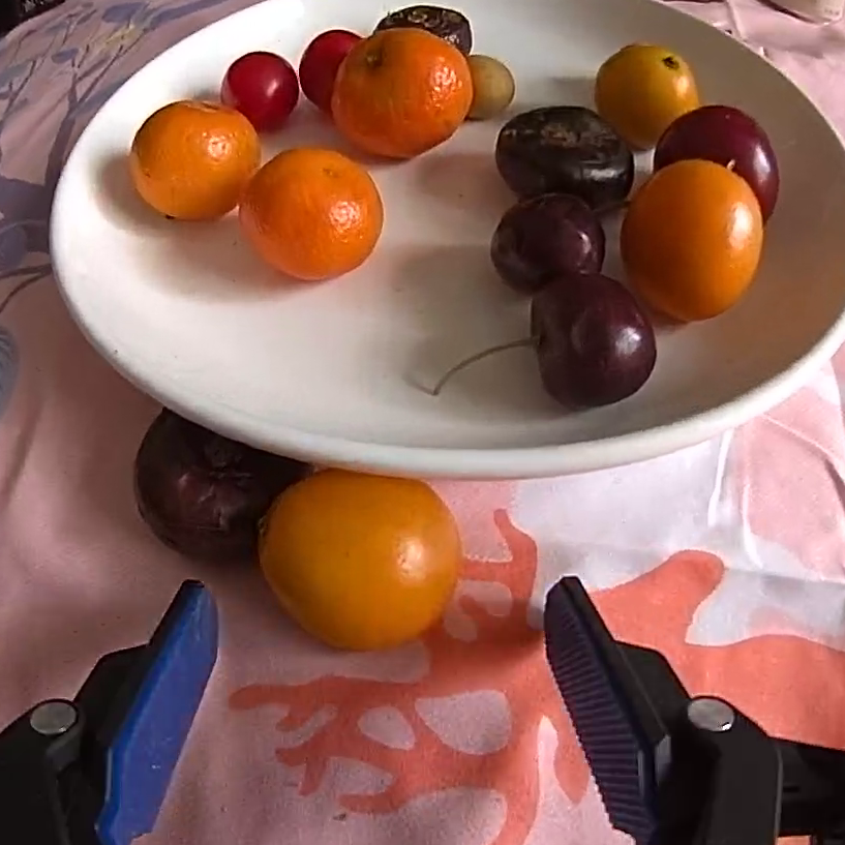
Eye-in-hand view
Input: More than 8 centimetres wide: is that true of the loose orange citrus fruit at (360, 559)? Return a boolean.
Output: false
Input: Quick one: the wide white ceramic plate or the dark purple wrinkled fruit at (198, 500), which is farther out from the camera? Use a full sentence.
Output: Comparing the dark purple wrinkled fruit at (198, 500) with the wide white ceramic plate, the object at greater depth is the wide white ceramic plate.
